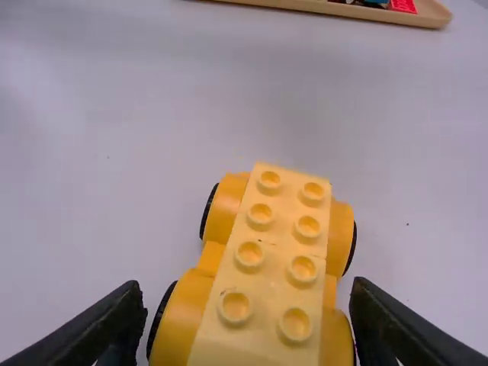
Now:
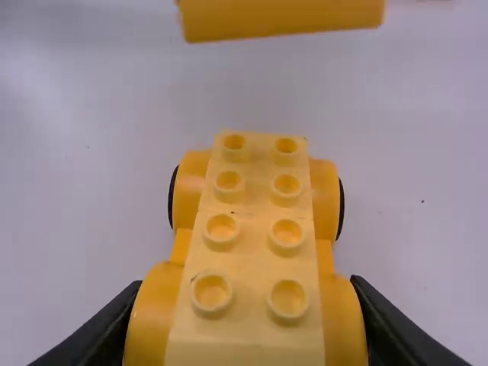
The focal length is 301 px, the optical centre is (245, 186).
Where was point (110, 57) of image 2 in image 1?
[124, 68]
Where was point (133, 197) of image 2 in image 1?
[155, 210]
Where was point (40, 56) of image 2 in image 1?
[56, 61]
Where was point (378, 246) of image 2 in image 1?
[371, 264]
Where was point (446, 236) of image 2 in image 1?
[427, 258]
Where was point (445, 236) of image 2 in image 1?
[427, 258]
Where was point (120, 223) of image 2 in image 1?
[146, 233]
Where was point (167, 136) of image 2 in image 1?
[184, 152]
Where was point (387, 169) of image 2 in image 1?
[380, 195]
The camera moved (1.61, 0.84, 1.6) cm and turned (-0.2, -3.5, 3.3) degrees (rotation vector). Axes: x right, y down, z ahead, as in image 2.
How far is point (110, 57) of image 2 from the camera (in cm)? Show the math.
In image 1: (124, 68)
Lens distortion: small
Corrected for the turn = (124, 68) rotated by (0.2, 3.5, -3.3) degrees = (138, 76)
Disparity in x = 138 - 110 = 28 px
Pixels from centre = 138 - 245 = -107 px
Depth = (focal length * move right - pixels from centre * move ahead) / disparity = (301 * 1.61 - (-107) * 1.6) / 28 = (484.61 - (-171.2)) / 28 = 655.81 / 28 = 23.4 cm
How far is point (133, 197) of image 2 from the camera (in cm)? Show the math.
In image 1: (155, 210)
Lens distortion: small
Corrected for the turn = (155, 210) rotated by (0.2, 3.5, -3.3) degrees = (176, 213)
Disparity in x = 176 - 133 = 43 px
Pixels from centre = 176 - 245 = -69 px
Depth = (focal length * move right - pixels from centre * move ahead) / disparity = (301 * 1.61 - (-69) * 1.6) / 43 = (484.61 - (-110.4)) / 43 = 595.01 / 43 = 13.8 cm
